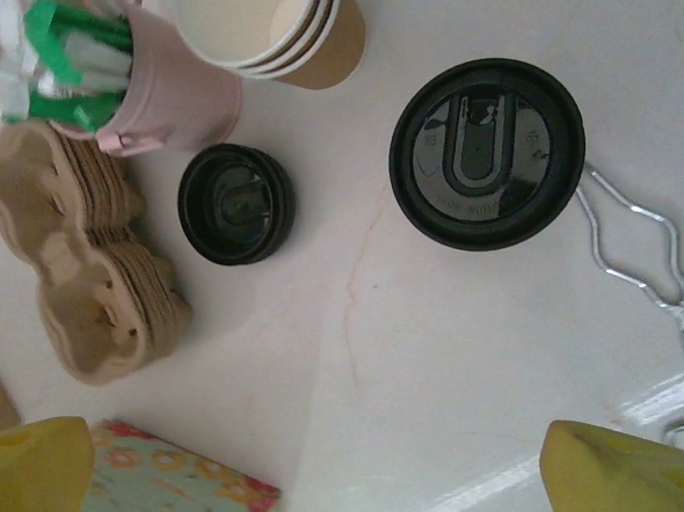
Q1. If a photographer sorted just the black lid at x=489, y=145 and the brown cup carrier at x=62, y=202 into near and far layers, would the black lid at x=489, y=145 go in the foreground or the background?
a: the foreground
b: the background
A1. a

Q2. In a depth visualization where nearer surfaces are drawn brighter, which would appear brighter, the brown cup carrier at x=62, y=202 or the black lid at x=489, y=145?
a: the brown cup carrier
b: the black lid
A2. b

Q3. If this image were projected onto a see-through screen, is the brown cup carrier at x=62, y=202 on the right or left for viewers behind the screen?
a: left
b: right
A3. b

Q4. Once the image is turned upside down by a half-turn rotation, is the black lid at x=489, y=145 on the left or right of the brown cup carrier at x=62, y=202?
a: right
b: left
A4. b

